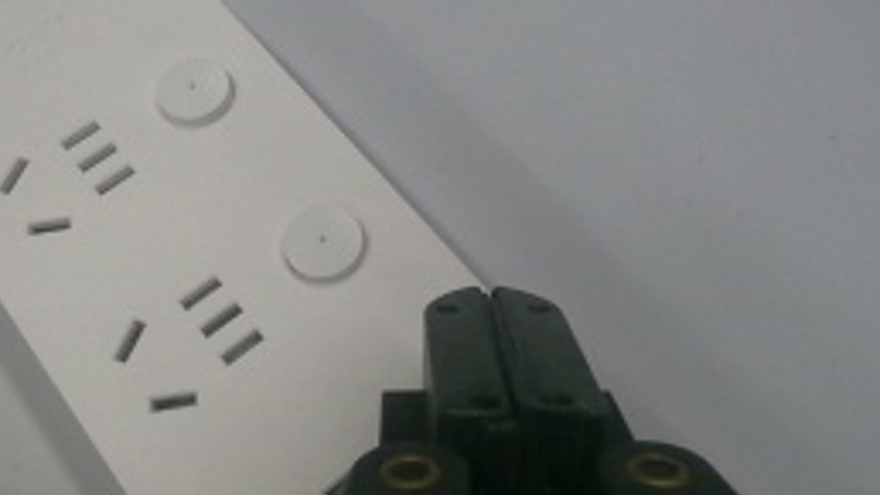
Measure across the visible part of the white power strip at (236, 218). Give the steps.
Real span ≈ 6.6 cm
Edges: (35, 353), (350, 142)
Span in pixels = √((350 − 35)² + (353 − 142)²) = 379 px
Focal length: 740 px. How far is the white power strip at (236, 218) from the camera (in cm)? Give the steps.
Distance from the camera = focal length × real span ÷ span in pixels = 740 × 6.6 ÷ 379 = 12.9 cm
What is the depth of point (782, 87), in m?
0.179
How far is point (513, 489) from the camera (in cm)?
7.5
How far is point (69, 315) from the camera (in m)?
0.127
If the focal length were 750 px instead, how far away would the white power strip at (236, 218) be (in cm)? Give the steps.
Distance from the camera = focal length × real span ÷ span in pixels = 750 × 6.6 ÷ 379 = 13.1 cm
